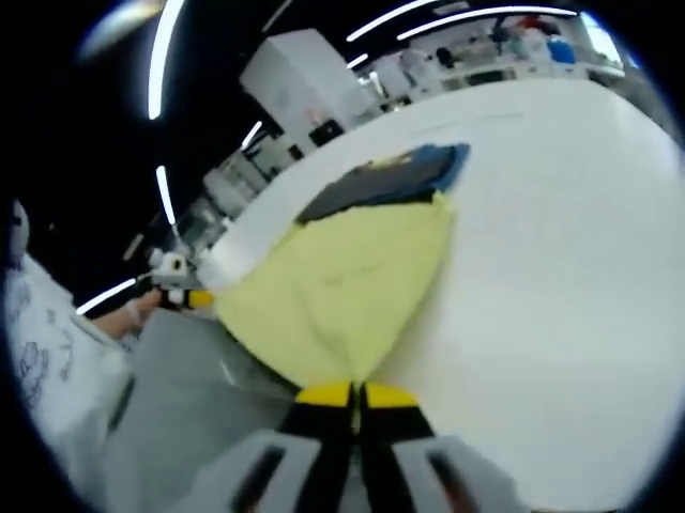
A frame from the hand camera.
the spot at pixel [367, 340] → the template @ [385, 182] length	27.9 centimetres
camera depth of the spot at pixel [316, 141]	249.6 centimetres
farther one between the spot at pixel [402, 269] and the template @ [385, 182]	the template @ [385, 182]
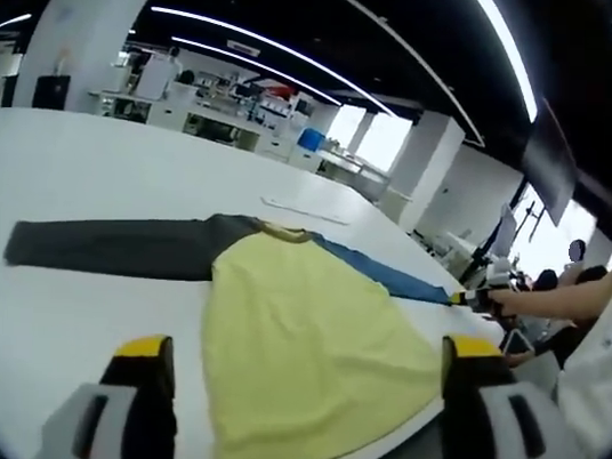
the yellow garment @ [307, 364] → the spot at pixel [377, 156] length	617.1 centimetres
camera depth of the yellow garment @ [307, 364]	23.9 centimetres
farther one between the spot at pixel [485, 302] and the spot at pixel [167, 256]	the spot at pixel [485, 302]
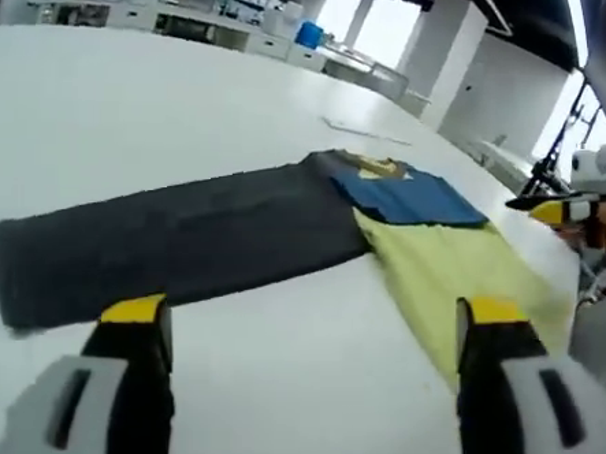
the garment @ [271, 229] → the yellow body panel @ [464, 271] length	23.8 centimetres
camera depth of the garment @ [271, 229]	25.4 centimetres
farther one between the brown-trimmed collar @ [368, 163] and the spot at pixel [411, 368]	the brown-trimmed collar @ [368, 163]
